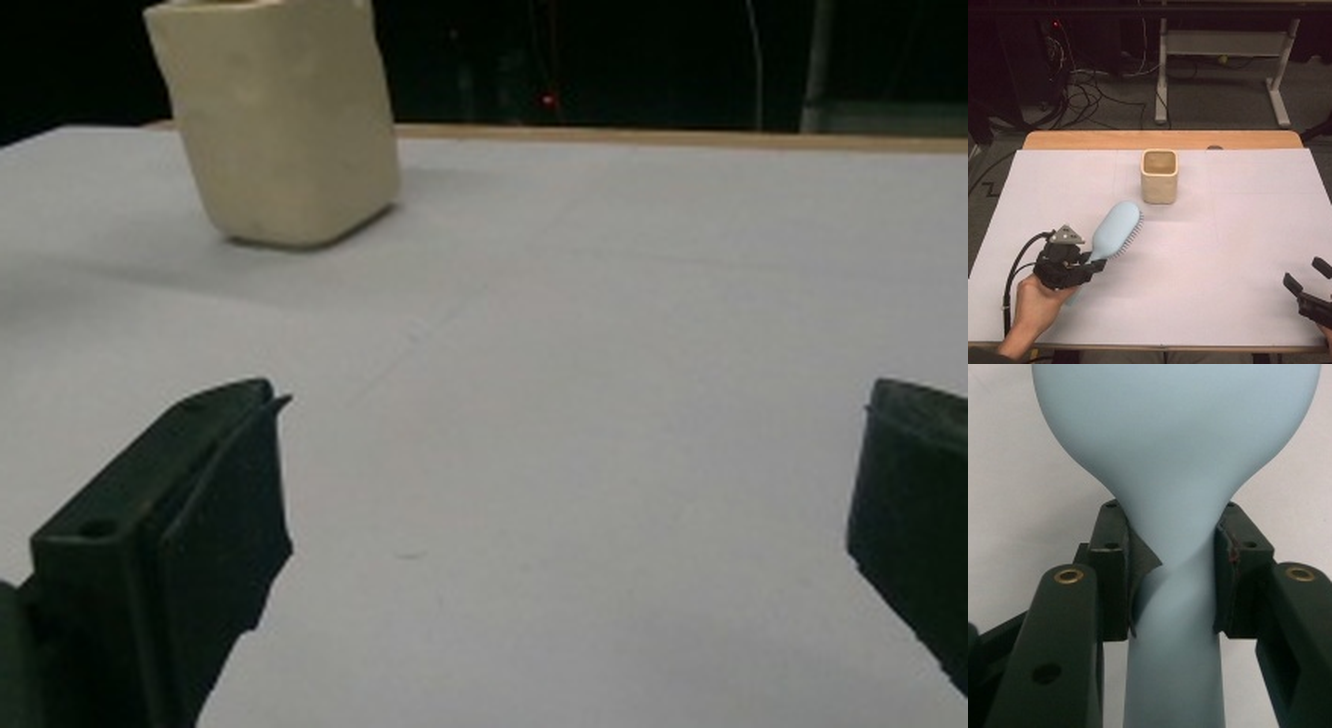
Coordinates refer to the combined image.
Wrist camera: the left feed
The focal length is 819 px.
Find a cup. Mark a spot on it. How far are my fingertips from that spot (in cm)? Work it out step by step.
Where the fingertips would meet: at (565, 457), depth ≈ 11.2 cm
Cup: at (279, 102), depth ≈ 34.1 cm
Ahead = object depth - fingertip depth = 34.1 - 11.2 = 22.9 cm
Right of the fingertips ≈ -10.2 cm
Down from the fingertips ≈ -13.5 cm
Total distance = √(ahead² + right² + down²) = √(22.9² + (-10.2)² + (-13.5)²) = 28.5 cm
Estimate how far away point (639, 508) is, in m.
0.21
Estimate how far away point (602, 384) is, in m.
0.26
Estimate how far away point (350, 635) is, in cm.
18.3
